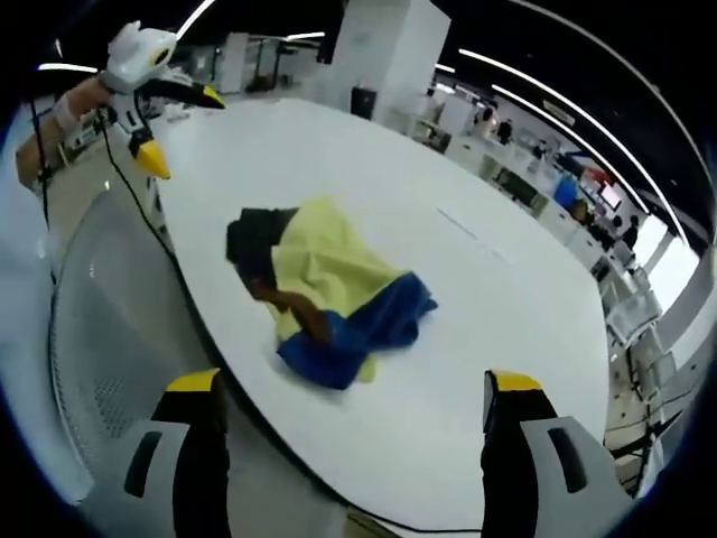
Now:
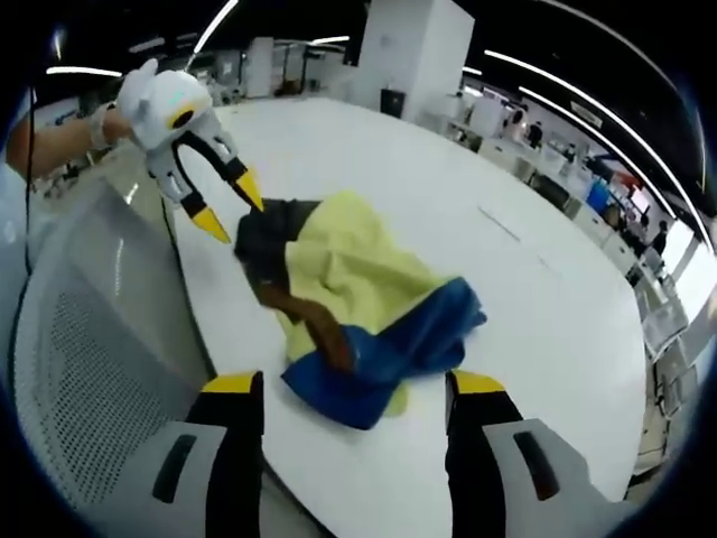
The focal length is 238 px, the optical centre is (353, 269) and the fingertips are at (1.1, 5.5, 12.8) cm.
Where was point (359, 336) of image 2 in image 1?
[334, 319]
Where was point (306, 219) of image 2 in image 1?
[286, 225]
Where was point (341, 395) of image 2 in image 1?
[322, 363]
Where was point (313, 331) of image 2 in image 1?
[298, 316]
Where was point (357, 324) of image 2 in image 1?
[333, 310]
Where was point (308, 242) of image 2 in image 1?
[290, 246]
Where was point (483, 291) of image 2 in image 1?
[435, 283]
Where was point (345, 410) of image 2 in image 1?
[326, 375]
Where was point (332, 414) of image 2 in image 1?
[316, 378]
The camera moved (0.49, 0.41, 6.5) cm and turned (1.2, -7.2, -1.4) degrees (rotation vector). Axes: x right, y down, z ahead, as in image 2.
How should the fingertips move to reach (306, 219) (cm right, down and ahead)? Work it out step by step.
Match in image 1: (286, 225)
Lens distortion: too large to triangulate
Depth by eye: about 31.5 cm
Right of the camera: about -6.5 cm
Down from the camera: about -6.8 cm
Offset = (right, down, depth) - fingertips = (-6.5, -6.8, 31.5) - (1.1, 5.5, 12.8) = (-7.6, -12.3, 18.7) cm
Would closing now pinch that exact spot? no
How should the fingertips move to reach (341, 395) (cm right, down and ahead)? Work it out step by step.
Match in image 1: (322, 363)
Lens distortion: too large to triangulate
Depth by eye: about 17.0 cm
Right of the camera: about -1.0 cm
Down from the camera: about 10.0 cm
Offset = (right, down, depth) - fingertips = (-1.0, 10.0, 17.0) - (1.1, 5.5, 12.8) = (-2.1, 4.5, 4.2) cm
Would closing now pinch that exact spot? no
